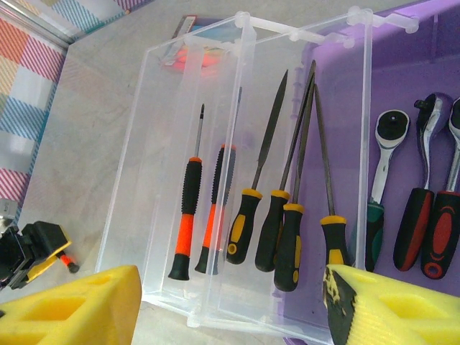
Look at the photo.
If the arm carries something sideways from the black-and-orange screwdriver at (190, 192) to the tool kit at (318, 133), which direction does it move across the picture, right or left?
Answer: right
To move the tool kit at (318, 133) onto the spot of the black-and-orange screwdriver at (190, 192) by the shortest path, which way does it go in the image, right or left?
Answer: left
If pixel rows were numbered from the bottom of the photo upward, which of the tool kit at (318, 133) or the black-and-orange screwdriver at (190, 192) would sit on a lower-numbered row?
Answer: the black-and-orange screwdriver
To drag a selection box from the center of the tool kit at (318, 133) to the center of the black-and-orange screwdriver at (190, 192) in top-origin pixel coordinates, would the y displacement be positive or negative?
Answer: positive
